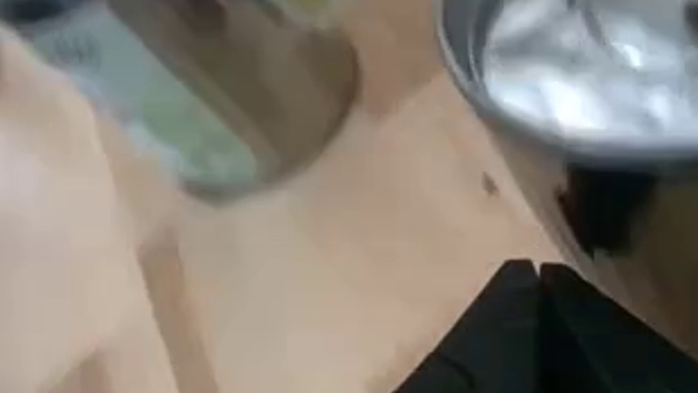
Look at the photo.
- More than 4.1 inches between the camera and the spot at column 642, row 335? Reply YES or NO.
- NO
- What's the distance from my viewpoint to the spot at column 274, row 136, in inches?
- About 8.9 inches
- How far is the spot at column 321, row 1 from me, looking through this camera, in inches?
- About 8.4 inches
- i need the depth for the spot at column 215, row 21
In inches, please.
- About 7.8 inches
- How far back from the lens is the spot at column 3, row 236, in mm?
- About 299 millimeters
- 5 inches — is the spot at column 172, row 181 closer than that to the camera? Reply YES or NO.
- NO
